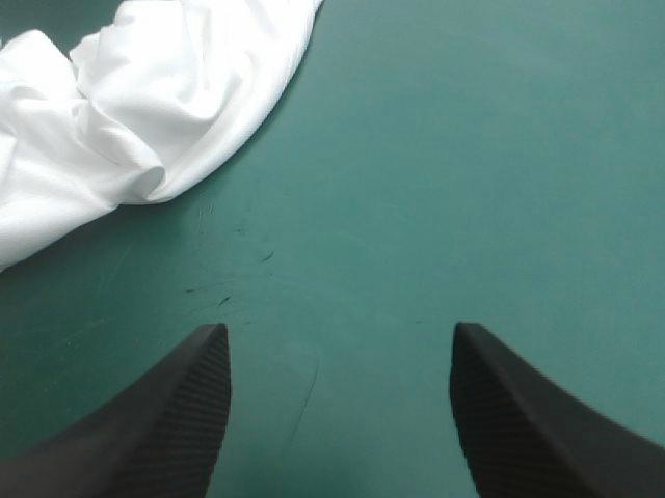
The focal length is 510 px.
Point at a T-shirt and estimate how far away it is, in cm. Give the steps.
Pixel: (126, 115)
Edges: (112, 21), (185, 191)
Apparent span = √((185 - 112)² + (191 - 21)²) = 185 px
True span ≈ 9.8 cm
Distance = focal length · true span / apparent span = 510 · 9.8 / 185 = 27.0 cm
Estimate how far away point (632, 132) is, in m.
0.352
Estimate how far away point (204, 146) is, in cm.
30.3
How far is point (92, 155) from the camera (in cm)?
27.0
